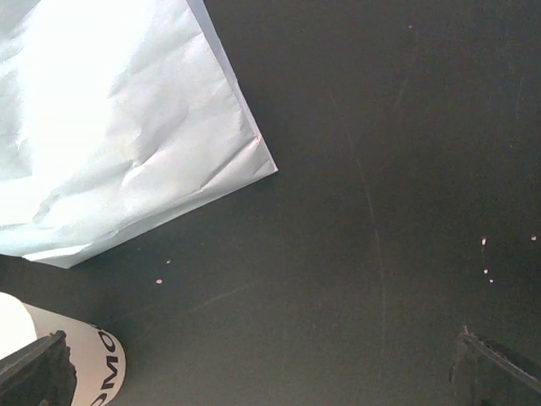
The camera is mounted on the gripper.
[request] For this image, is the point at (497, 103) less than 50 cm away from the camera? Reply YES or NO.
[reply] YES
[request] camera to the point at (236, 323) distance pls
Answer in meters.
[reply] 0.31 m.
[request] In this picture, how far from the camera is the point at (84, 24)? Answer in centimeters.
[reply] That's 16 cm.
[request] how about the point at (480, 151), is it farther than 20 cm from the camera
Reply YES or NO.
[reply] YES
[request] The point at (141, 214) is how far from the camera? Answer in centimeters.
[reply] Around 29 cm.
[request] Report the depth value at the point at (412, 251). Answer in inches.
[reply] It's 12 in away.
